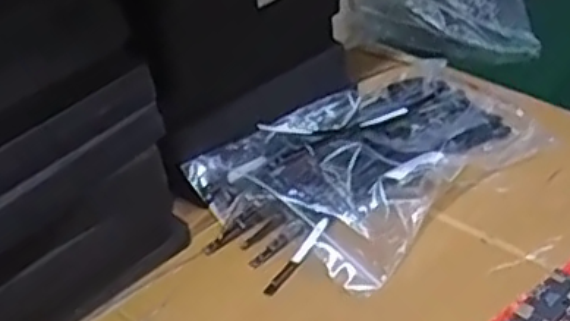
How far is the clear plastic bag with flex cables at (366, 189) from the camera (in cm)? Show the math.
Endpoints: (224, 234), (498, 97)
True size ≈ 20.4 cm
Apparent size = √((498 − 224)² + (234 − 97)²) = 306 px
Focal length ≈ 850 px
Distance = focal length × true size ÷ apparent size = 850 × 20.4 ÷ 306 = 56.7 cm
